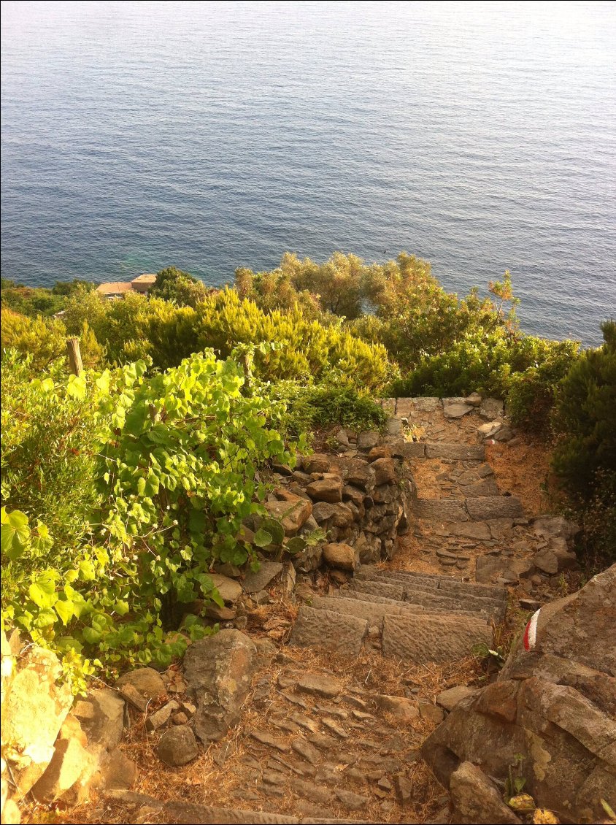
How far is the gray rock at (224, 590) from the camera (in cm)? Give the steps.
Edges: (214, 573), (234, 603)
Actual size ≈ 22.4 cm
Apparent size = √((234 - 214)² + (603 - 573)²) = 36 px
Focal length ≈ 610 px
Depth = focal length · actual size / apparent size = 610 · 22.4 / 36 = 379.6 cm
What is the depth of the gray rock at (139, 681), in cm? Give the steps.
Edges: (120, 676), (166, 695)
Actual size ≈ 24.9 cm
Apparent size = √((166 - 120)² + (695 - 676)²) = 50 px
Depth = focal length · actual size / apparent size = 610 · 24.9 / 50 = 303.8 cm
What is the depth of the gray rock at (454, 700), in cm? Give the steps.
Edges: (444, 710), (476, 687)
Actual size ≈ 21.0 cm
Apparent size = √((476 - 444)² + (710 - 687)²) = 39 px
Depth = focal length · actual size / apparent size = 610 · 21.0 / 39 = 328.5 cm
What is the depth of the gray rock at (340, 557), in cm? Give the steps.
Edges: (322, 557), (358, 557)
Actual size ≈ 28.6 cm
Apparent size = 358 - 322 = 36 px
Depth = focal length · actual size / apparent size = 610 · 28.6 / 36 = 484.6 cm
